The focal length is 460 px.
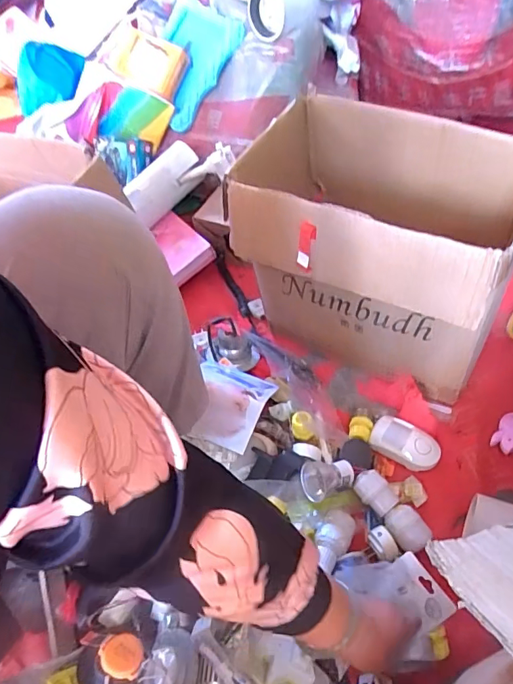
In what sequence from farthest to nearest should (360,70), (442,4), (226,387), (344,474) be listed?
(360,70) → (442,4) → (226,387) → (344,474)

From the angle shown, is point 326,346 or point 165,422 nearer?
point 165,422

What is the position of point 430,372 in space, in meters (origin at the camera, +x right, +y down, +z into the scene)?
(0.270, 0.050, 0.680)

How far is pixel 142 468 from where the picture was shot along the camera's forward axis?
0.815ft

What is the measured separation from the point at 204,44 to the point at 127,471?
1060 millimetres

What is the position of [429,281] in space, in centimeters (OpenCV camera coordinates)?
(20.2, -6.6, 52.8)

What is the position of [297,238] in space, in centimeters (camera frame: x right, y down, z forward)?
(5.6, -12.2, 60.0)

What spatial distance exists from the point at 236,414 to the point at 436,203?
43.0 cm

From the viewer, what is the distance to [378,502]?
59.2 centimetres

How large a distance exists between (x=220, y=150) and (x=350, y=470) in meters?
0.655

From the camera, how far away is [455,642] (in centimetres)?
48.6

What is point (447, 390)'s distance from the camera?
2.281ft

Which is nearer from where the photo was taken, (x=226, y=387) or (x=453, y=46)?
(x=226, y=387)

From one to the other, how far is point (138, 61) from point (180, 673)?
116.6 centimetres

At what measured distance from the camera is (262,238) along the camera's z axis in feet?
2.118

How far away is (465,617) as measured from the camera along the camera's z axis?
1.630 ft

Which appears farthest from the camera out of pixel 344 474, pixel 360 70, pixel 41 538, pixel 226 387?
pixel 360 70

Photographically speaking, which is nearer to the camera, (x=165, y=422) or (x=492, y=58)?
(x=165, y=422)

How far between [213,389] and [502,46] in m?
0.879

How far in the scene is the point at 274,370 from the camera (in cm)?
80.0

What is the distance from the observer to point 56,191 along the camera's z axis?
0.373m

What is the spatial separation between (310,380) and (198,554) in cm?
50.9

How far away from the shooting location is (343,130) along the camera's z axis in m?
0.693
